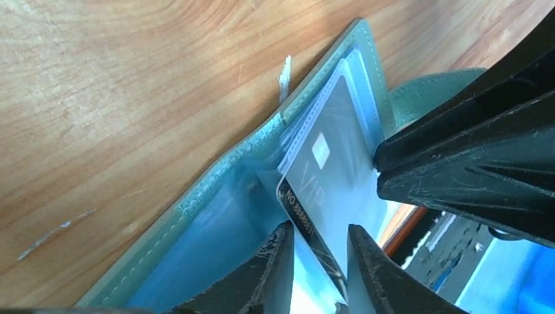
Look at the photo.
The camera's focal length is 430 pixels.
Question: If I'm looking through this camera, how far away is the spot at [202, 160] in millimeters?
Answer: 128

Question: I'd like the distance from the camera to the spot at [196, 104]. Answer in millimeters.
Answer: 122

Question: Find the depth of the spot at [531, 159]. Answer in millimeters.
Answer: 147

Question: i need the depth for the spot at [26, 234]
Answer in millimeters.
Answer: 98

Question: camera distance: the spot at [12, 25] less than the spot at [181, 91]? Yes or no?
Answer: yes

Question: If I'm looking through this camera, how far away is the spot at [223, 119] in millimeters?
Answer: 130

Question: If I drew a straight line from the spot at [181, 91] to the spot at [26, 234], how long would it be in millimeters?
Answer: 49

Question: What is the Euclidean distance between the spot at [202, 160] and the spot at [531, 159] in millimeters?
Answer: 116

